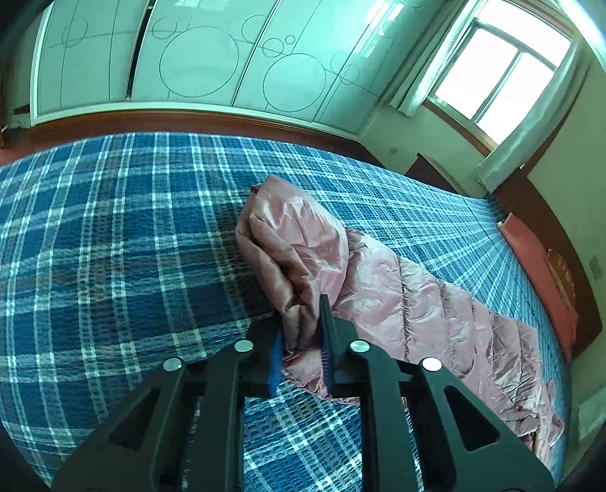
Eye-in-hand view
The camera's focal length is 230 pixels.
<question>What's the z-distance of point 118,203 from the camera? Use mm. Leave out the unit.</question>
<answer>152</answer>
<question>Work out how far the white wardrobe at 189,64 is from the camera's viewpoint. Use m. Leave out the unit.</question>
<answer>1.056</answer>
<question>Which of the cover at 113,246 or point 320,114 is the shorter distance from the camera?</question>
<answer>cover at 113,246</answer>
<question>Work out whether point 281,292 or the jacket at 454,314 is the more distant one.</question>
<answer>jacket at 454,314</answer>
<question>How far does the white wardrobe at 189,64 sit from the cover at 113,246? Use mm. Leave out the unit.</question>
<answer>1639</answer>
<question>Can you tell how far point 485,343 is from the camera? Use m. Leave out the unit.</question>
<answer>0.229</answer>
